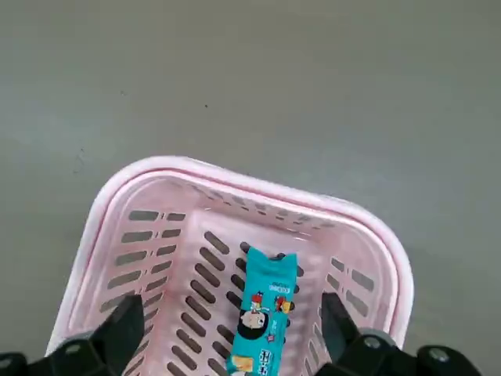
fingertip offset to the teal packet at (x=266, y=318) - 2.2 centimetres right, 8.1 centimetres down, 12.0 centimetres forward
